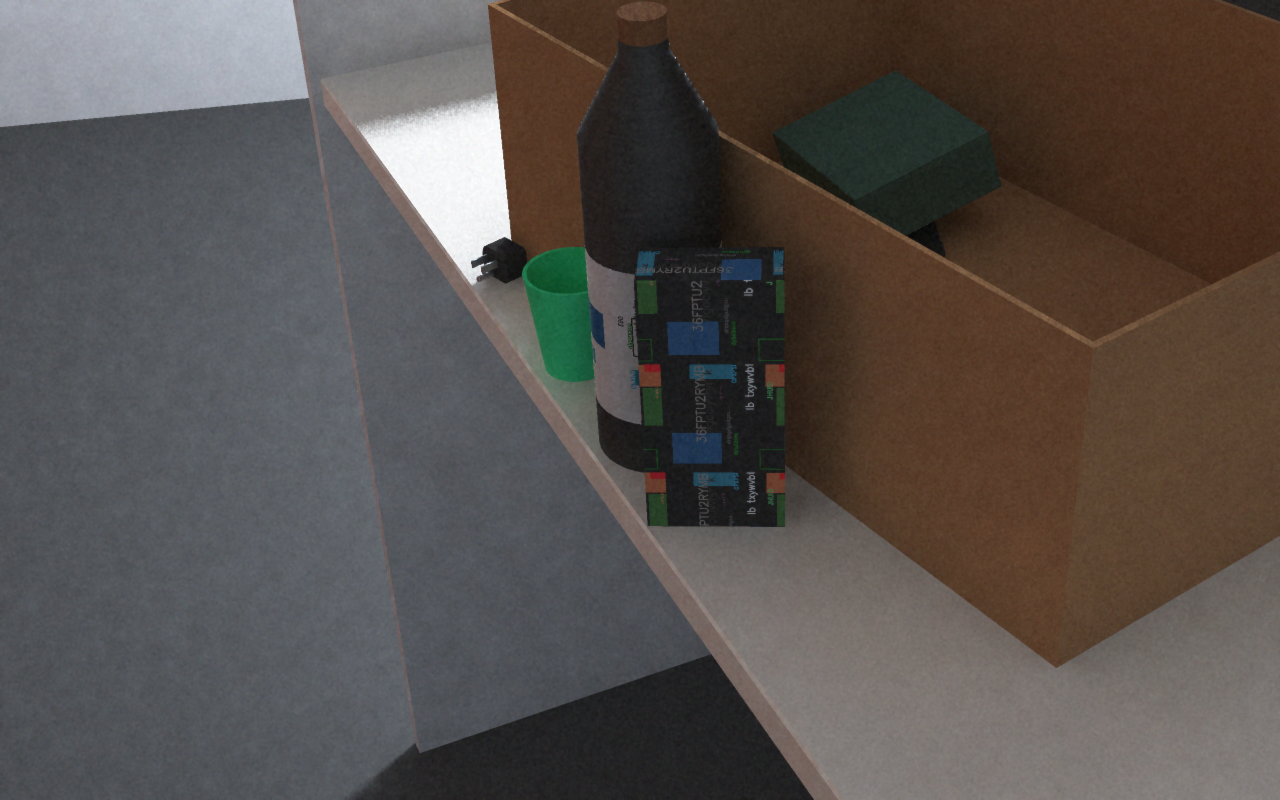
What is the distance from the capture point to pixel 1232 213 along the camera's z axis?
1324mm

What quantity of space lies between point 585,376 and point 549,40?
24.0cm

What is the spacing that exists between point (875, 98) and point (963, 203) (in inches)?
5.30

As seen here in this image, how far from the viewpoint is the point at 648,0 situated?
4.603ft

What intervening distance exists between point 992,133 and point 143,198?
2446mm

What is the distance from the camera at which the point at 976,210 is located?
4.847ft

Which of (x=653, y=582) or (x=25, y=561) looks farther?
(x=25, y=561)

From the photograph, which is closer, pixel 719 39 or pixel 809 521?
pixel 809 521

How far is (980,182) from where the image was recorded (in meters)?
1.411

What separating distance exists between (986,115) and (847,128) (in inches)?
5.16

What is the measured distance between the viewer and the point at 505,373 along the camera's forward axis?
6.679 ft

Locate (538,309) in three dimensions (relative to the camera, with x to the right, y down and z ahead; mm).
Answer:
(-72, -64, 1269)

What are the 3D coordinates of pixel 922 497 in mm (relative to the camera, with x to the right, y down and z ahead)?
(171, 59, 1085)

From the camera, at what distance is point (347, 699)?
237.2 cm

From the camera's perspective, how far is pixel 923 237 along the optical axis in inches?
56.23

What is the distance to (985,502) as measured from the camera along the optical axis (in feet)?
3.391

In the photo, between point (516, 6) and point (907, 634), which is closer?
point (907, 634)
